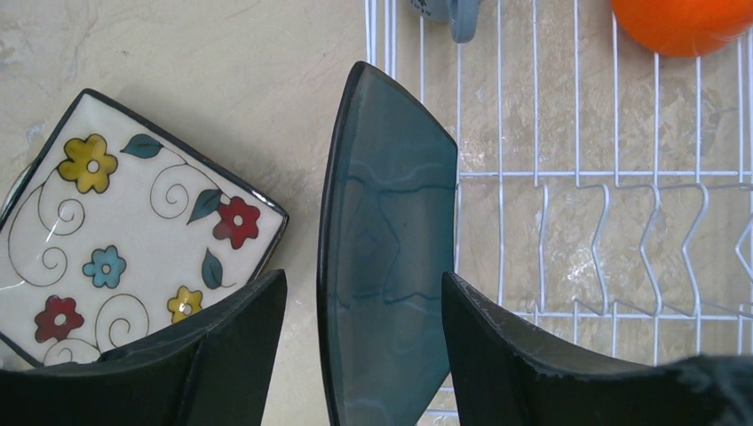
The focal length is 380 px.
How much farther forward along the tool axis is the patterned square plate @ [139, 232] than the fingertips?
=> 11.5 centimeters
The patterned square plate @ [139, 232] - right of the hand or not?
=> No
